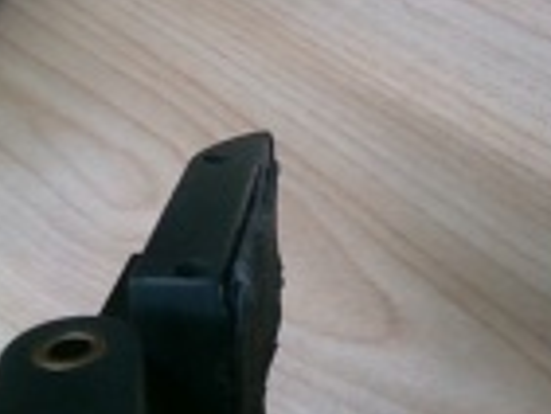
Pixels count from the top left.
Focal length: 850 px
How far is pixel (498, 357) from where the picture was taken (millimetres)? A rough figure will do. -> 138 millimeters.
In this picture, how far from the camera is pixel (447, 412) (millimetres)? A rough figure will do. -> 140 millimeters.
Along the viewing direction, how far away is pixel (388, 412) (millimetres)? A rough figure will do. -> 143 millimeters.
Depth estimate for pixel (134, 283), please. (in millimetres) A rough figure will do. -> 72 millimeters.
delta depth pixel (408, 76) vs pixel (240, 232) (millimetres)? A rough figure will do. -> 67 millimeters.
